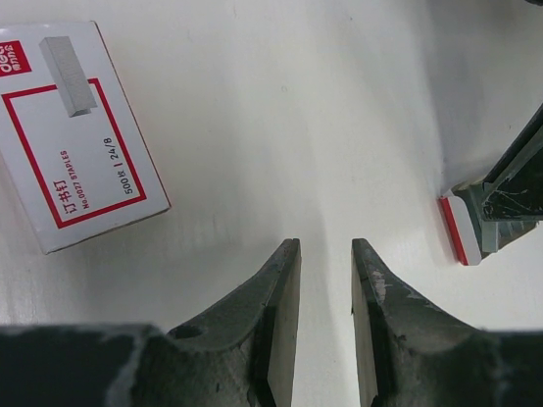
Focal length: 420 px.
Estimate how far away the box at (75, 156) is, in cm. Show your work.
Real size ≈ 6.8 cm
Edge pixels: (21, 25), (106, 231)
Size in the image = √((106 - 21)² + (231 - 25)²) = 223 px
Distance from the camera = focal length × real size / size in the image = 420 × 6.8 / 223 = 12.8 cm
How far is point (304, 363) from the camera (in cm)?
17.4
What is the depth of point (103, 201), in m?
0.133
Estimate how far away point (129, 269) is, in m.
0.144
